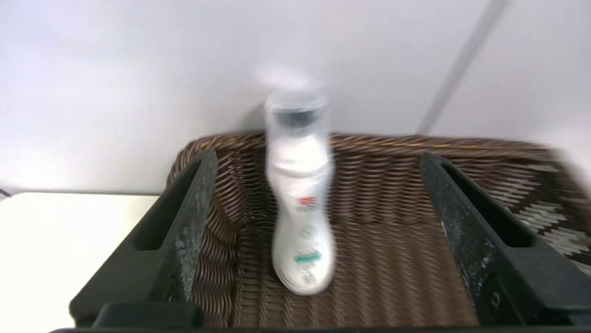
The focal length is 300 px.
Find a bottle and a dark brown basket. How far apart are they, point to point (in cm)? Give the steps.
Bottle: at (300, 164), depth ≈ 18.6 cm
Dark brown basket: at (397, 288), depth ≈ 26.3 cm
Difference across the image ≈ 13.9 cm
Depth difference = 26.3 - 18.6 = 7.7 cm
Distance = sqrt(difference across the image^2 + depth difference^2) = sqrt(13.9^2 + 7.7^2) = 15.9 cm
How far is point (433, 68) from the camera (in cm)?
18.6
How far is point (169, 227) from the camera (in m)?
0.088
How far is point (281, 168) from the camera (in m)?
0.186
